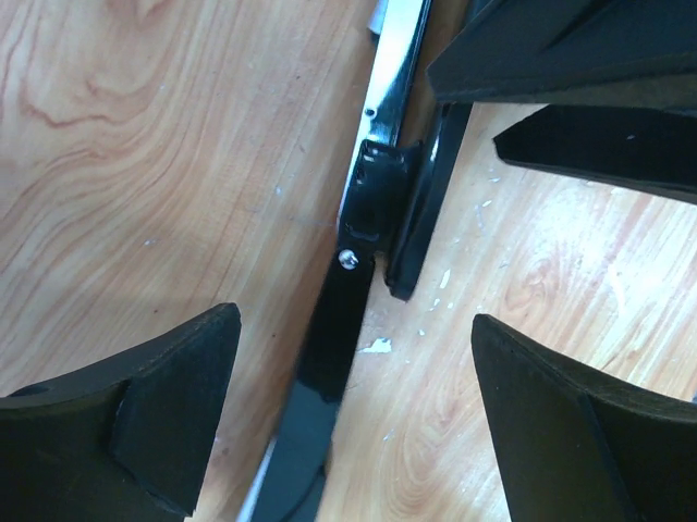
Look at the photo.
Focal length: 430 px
point (550, 122) to point (639, 476) depth separation (cm):
8.8
point (460, 277) to point (102, 257) depth separation (cm):
4.8
point (386, 350) to point (261, 212) depth separation (cm):
3.1
point (426, 342) depth estimate (cm):
19.6
point (102, 257)–point (639, 476) distance (cm):
15.7
